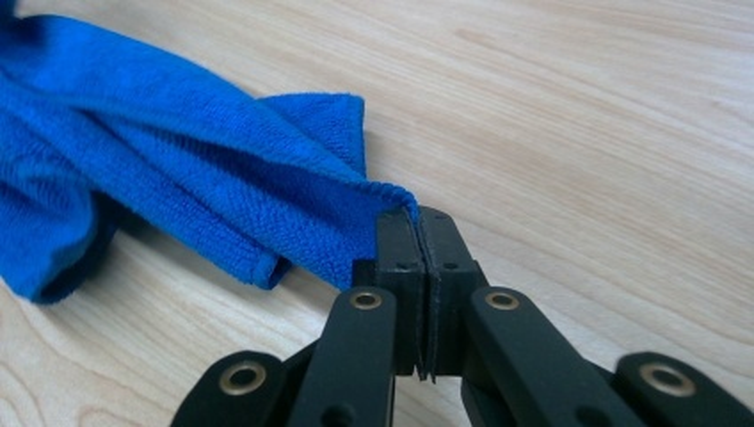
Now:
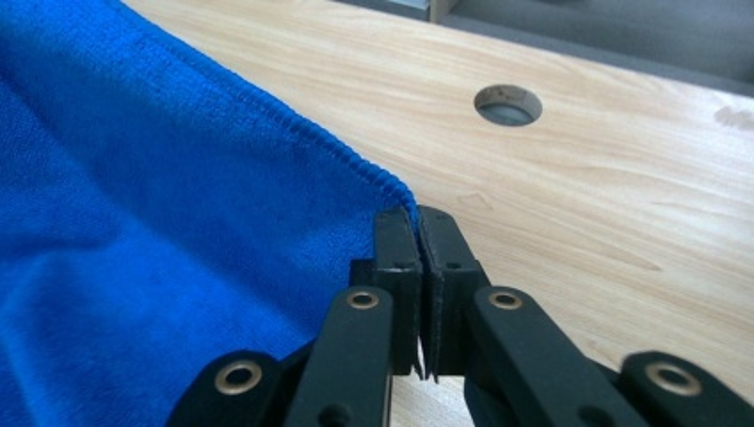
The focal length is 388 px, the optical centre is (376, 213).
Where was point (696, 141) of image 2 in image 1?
out of view
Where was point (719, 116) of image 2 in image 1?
out of view
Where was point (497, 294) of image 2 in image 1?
on the gripper
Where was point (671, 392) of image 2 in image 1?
on the gripper
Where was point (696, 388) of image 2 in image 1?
on the gripper
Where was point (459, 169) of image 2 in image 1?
out of view
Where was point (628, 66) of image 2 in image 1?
out of view
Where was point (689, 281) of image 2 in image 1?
out of view
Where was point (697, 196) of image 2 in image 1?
out of view
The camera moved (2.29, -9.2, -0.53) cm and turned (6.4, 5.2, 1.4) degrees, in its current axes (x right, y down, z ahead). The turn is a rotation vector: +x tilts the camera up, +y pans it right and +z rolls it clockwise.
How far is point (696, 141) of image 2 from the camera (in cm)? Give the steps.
Same point in image 1: out of view, so can't triangulate
Depth ≈ 25.9 cm
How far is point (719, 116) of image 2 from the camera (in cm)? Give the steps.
Same point in image 1: out of view, so can't triangulate
Depth ≈ 27.2 cm
